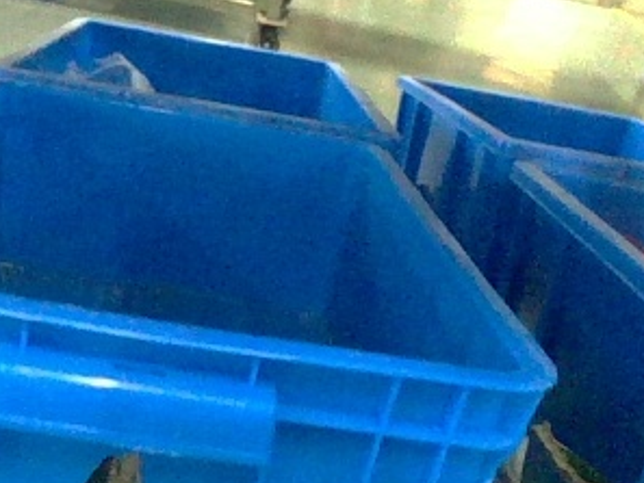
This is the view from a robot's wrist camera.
**Question:** what depth is pixel (434, 354) at
(Unit: metres) Just the number.
**Answer:** 0.446

**Question:** Which would the camera see as farther away: pixel (35, 113) or pixel (274, 362)?
**Answer:** pixel (35, 113)

**Question:** Estimate how far pixel (204, 410) lies from pixel (339, 250) in the physical scene. (Unit: metres) Just the number.
**Answer:** 0.436

**Question:** For my depth test, please say which of pixel (7, 254) and pixel (215, 63) is the farther object.
**Answer:** pixel (215, 63)

**Question:** Determine whether pixel (204, 410) is positioned at a distance of less than 0.2 m from the camera. Yes or no?
**Answer:** No.

**Question:** Q: distance between pixel (434, 354) and pixel (274, 362)? (Unit: metres) Just the number.
**Answer:** 0.157

**Question:** Depth to pixel (339, 250), please. (Unit: metres) Just the number.
**Answer:** 0.729

